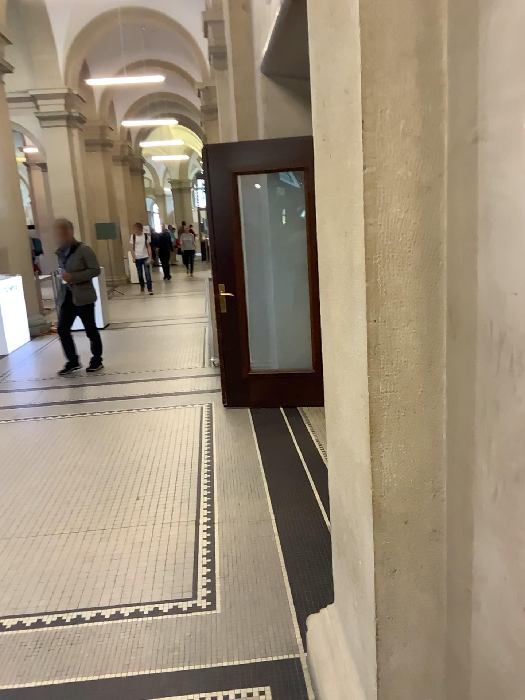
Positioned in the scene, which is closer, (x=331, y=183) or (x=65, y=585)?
(x=331, y=183)

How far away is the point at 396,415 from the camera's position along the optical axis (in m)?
1.30

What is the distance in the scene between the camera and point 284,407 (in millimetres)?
4938

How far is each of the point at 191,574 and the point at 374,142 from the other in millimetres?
2139

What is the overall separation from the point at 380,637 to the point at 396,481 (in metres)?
0.41

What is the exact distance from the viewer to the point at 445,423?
1.28 metres

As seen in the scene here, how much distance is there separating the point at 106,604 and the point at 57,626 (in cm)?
21

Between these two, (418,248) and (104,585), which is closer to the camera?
(418,248)

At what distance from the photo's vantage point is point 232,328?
4891mm

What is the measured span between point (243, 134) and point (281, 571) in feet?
11.7

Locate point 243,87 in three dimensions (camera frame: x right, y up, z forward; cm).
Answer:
(-17, 218, 488)

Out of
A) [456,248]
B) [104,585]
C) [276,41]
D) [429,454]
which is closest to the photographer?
[456,248]

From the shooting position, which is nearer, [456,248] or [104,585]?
[456,248]

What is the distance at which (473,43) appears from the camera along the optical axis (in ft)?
3.35

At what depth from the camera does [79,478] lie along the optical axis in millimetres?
3744

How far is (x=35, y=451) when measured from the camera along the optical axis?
427 centimetres

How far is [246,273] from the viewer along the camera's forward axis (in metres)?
4.94

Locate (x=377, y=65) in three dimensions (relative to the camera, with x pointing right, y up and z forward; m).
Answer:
(0.22, 0.55, 1.14)

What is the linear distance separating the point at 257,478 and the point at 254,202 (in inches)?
95.4

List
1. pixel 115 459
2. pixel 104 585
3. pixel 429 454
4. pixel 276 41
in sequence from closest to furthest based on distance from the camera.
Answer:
1. pixel 429 454
2. pixel 104 585
3. pixel 276 41
4. pixel 115 459

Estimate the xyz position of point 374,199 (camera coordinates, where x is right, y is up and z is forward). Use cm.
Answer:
(23, 30, 120)

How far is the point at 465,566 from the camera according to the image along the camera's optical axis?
4.13 ft

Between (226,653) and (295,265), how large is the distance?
3273 mm
